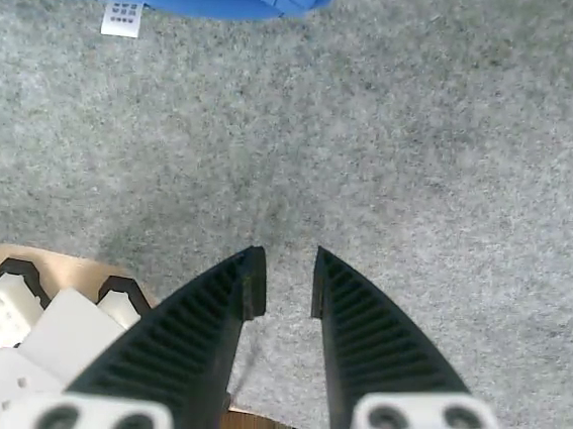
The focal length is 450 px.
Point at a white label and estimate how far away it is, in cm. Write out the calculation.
Location: (123, 16)
Edges: (103, 16), (139, 20)
Size in pixels = sqrt((139 - 103)^2 + (20 - 16)^2) = 36 px
Physical size: about 1.5 cm
Depth = focal length * physical size / size in pixels = 450 * 1.5 / 36 = 18.8 cm
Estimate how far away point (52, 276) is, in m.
0.251
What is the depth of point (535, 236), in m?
0.232
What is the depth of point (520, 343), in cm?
25.7
